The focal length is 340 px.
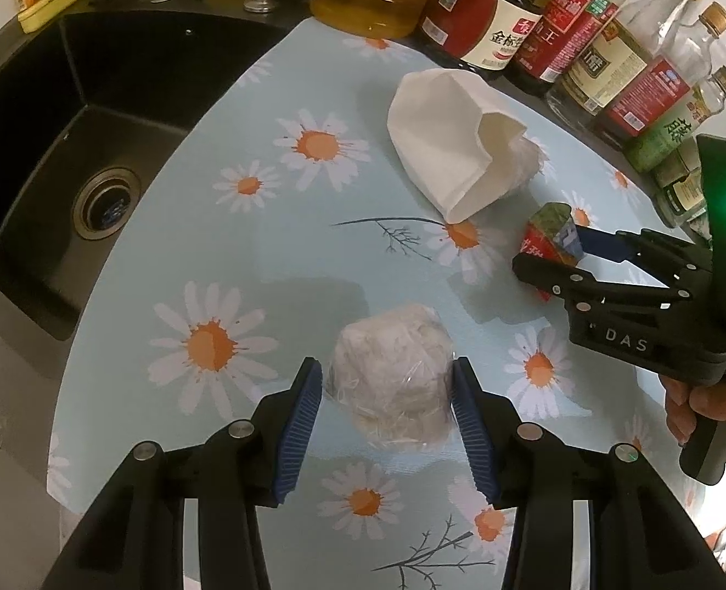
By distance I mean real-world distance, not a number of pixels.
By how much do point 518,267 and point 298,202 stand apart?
0.134 metres

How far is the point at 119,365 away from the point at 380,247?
15.2cm

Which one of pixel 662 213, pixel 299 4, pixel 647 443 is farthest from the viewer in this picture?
pixel 662 213

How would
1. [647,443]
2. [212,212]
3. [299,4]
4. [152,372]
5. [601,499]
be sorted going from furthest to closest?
1. [299,4]
2. [647,443]
3. [212,212]
4. [152,372]
5. [601,499]

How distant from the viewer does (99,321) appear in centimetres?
13.4

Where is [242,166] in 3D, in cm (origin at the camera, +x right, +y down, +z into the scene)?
(-7.2, -7.4, 18.0)

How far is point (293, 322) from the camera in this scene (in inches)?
6.35

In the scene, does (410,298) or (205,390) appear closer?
(205,390)

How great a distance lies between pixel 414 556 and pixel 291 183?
0.706 feet

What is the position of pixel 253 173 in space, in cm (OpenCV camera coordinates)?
(-6.4, -6.9, 18.0)

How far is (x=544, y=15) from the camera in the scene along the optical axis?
20.4 centimetres

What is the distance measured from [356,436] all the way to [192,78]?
15.81 inches

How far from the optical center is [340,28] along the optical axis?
24.3 centimetres

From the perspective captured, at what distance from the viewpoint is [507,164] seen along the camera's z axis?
0.538 feet

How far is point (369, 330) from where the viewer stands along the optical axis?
10.7cm

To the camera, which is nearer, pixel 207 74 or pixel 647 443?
pixel 647 443

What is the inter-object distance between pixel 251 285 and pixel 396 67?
0.731 feet

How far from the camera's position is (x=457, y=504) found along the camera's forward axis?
149mm

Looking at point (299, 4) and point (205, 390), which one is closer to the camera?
point (205, 390)

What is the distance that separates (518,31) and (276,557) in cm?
40.5

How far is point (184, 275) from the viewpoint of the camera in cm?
15.4

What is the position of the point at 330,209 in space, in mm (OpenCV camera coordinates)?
(-18, -47, 185)

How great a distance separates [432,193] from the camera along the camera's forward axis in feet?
0.619
